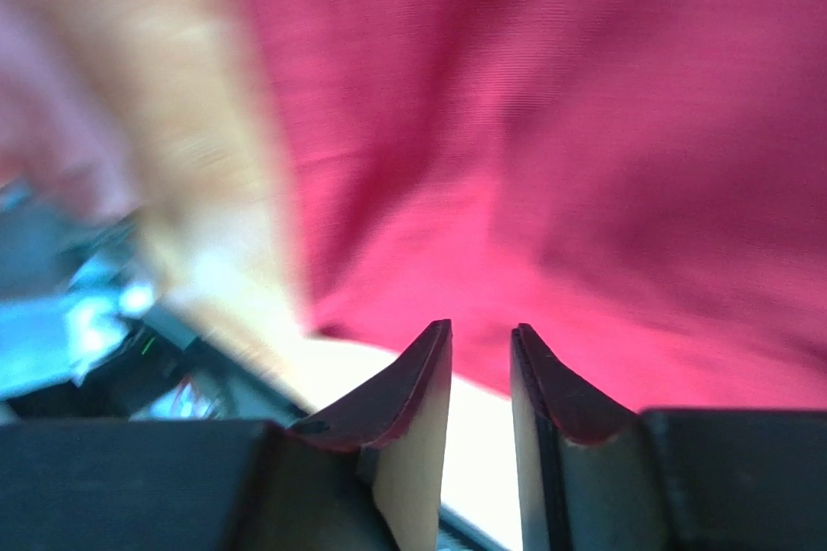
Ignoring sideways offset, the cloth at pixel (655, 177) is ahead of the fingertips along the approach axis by twenty millimetres.
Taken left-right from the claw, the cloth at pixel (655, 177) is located forty-six millimetres to the right.
